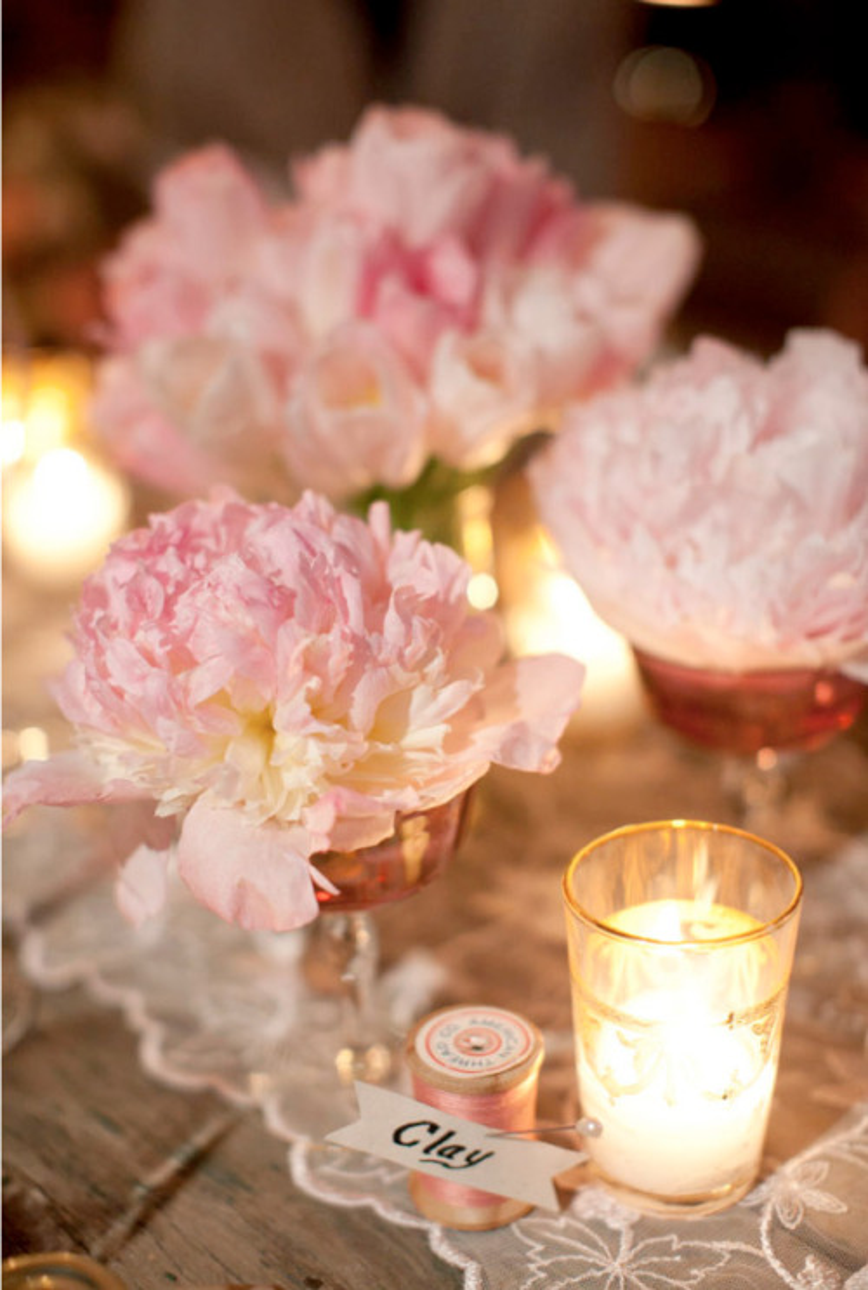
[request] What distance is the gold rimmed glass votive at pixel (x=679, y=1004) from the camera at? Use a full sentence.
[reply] The camera sees the gold rimmed glass votive at pixel (x=679, y=1004) at a depth of 47cm.
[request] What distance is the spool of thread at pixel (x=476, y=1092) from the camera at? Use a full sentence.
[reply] The camera sees the spool of thread at pixel (x=476, y=1092) at a depth of 46cm.
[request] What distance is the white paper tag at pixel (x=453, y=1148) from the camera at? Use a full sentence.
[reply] The camera sees the white paper tag at pixel (x=453, y=1148) at a depth of 46cm.
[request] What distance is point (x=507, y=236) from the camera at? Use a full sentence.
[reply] The camera sees point (x=507, y=236) at a depth of 60cm.
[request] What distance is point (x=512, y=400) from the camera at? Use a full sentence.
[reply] The camera sees point (x=512, y=400) at a depth of 56cm.
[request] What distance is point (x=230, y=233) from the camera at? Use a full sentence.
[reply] The camera sees point (x=230, y=233) at a depth of 60cm.
